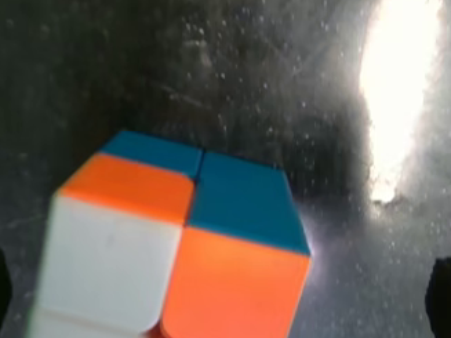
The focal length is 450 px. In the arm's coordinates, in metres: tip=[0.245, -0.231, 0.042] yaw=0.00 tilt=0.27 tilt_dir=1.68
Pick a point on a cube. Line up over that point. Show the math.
Cube: pixel (178, 260)
Going straight down, the gripper lands at: (225, 257)
Error right in the image ≈ -0.008 m
Error up in the image ≈ 0.008 m
Image right, in the arm's axes = (cos(yaw), sin(yaw)) = (cos(0.00), sin(0.00)) = (1.000, 0.000)
Image up, in the arm's axes = (-sin(yaw), cos(yaw)) = (0.000, 1.000)
Move = error right × image right + error up × image up = -0.008 × (1.000, 0.000) + 0.008 × (0.000, 1.000) = (-0.008, 0.008) m
Target = tip + move = (0.245, -0.231) + (-0.008, 0.008) = (0.237, -0.223) m
Length of the move = √((-0.008)² + 0.008²) = 0.011 m
Lined up to begin with (within 0.02 m)? 0.011 < 0.02, so yes
